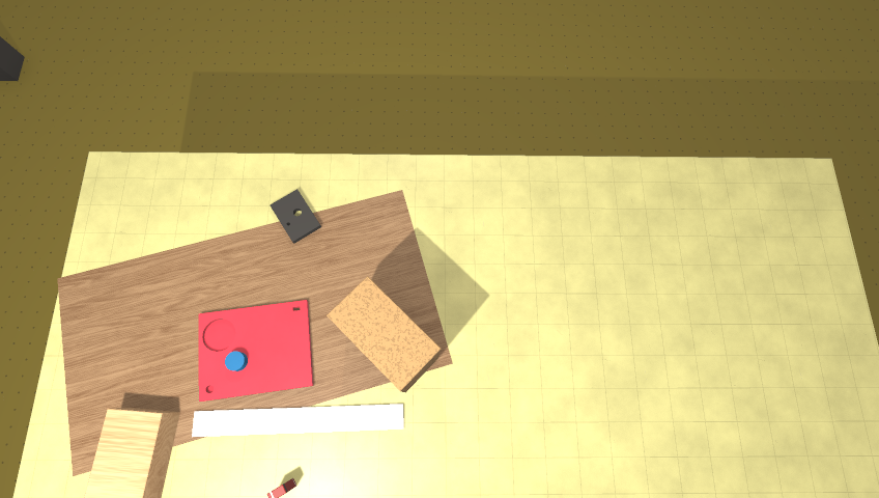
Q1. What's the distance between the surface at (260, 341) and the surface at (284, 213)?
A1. 0.198 m

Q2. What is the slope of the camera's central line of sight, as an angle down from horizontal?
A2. 73°

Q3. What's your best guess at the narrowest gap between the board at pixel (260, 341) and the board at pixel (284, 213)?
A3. 0.092 m

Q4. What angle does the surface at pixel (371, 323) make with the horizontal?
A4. 0°

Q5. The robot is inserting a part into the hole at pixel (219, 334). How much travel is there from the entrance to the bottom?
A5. 0.007 m

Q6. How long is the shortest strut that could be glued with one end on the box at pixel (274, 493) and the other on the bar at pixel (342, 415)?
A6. 0.057 m

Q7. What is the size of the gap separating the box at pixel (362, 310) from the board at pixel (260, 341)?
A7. 0.053 m

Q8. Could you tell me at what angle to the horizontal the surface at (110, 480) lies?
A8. 0°

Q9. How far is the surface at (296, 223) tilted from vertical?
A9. 90°

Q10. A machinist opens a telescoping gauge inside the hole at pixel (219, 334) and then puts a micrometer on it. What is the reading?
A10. 0.047 m

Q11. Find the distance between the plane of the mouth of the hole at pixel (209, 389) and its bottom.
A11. 0.007 m

